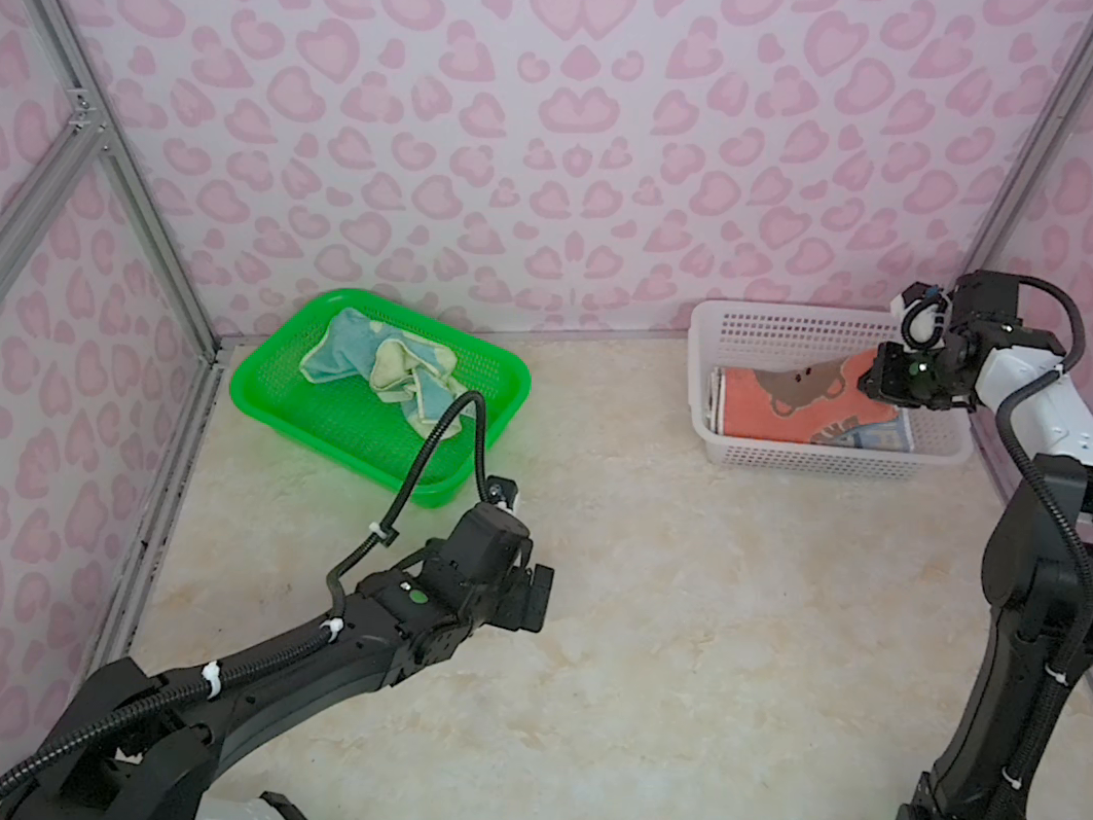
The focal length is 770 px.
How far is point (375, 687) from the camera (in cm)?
57.9
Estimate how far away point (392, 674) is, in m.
0.581
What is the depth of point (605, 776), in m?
0.817
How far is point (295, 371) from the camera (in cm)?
113.7
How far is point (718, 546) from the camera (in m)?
0.992
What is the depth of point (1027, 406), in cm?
63.1
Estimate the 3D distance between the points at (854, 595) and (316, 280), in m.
0.878
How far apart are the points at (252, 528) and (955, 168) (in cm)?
106.1
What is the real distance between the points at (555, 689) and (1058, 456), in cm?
55.7
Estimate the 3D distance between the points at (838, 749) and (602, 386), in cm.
57.2
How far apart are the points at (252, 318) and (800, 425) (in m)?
0.858
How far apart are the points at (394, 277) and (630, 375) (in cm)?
39.1
